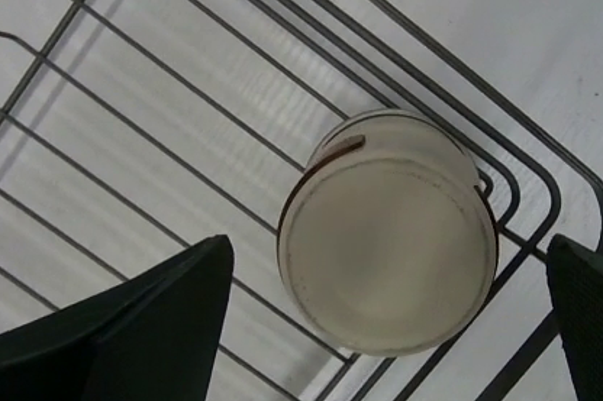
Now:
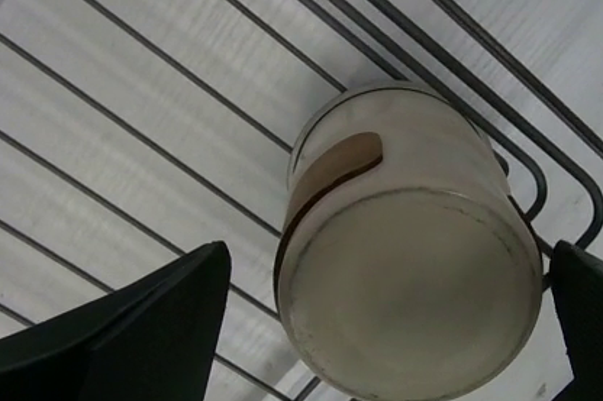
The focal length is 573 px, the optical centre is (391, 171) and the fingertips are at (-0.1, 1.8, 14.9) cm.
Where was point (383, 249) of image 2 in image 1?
[360, 211]
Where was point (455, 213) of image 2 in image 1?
[415, 179]
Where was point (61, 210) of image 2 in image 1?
[116, 233]
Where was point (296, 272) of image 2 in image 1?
[291, 232]
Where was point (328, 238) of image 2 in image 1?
[316, 201]
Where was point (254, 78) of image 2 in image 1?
[277, 117]
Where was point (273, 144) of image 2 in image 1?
[291, 167]
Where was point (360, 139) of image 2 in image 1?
[350, 137]
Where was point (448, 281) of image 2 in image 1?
[415, 239]
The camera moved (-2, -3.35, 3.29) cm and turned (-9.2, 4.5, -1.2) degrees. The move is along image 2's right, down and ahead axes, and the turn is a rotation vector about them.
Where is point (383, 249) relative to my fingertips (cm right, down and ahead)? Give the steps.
Same point in image 1: (360, 211)
Lens distortion: small
Without the rotation = (360, 211) rotated by (9.2, -4.5, 1.2) degrees = (315, 118)
Parallax in y = 118 - 249 = -131 px
Pixels from centre = 118 - 171 = -53 px
Depth = (focal length * move down - pixels from centre * move ahead) / parallax = (573 * (-3.35) - (-53) * 3.29) / (-131) = (-1919.55 - (-174.37)) / (-131) = -1745.18 / (-131) = 13.3 cm
Right of the camera = (x - centre x) * depth / focal length = (383 - 391) * 13.3 / 573 = -0.2 cm
Down from the camera = (y - centre y) * depth / focal length = (249 - 171) * 13.3 / 573 = 1.8 cm
Offset = (right, down, depth) - fingertips = (-0.2, 1.8, 13.3) - (-0.1, 1.8, 14.9) = (-0.1, 0.0, -1.6) cm
Is that point where the fingertips would close? maybe
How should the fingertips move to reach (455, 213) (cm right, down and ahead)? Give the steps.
Same point in image 1: (415, 179)
Lens distortion: small
Without the rotation = (415, 179) rotated by (9.2, -4.5, 1.2) degrees = (371, 86)
Parallax in y = 86 - 213 = -127 px
Pixels from centre = 86 - 171 = -85 px
Depth = (focal length * move down - pixels from centre * move ahead) / parallax = (573 * (-3.35) - (-85) * 3.29) / (-127) = (-1919.55 - (-279.65)) / (-127) = -1639.9 / (-127) = 12.9 cm
Right of the camera = (x - centre x) * depth / focal length = (455 - 391) * 12.9 / 573 = 1.4 cm
Down from the camera = (y - centre y) * depth / focal length = (213 - 171) * 12.9 / 573 = 0.9 cm
Offset = (right, down, depth) - fingertips = (1.4, 0.9, 12.9) - (-0.1, 1.8, 14.9) = (1.5, -0.9, -2.0) cm
Is that point where the fingertips would close? no
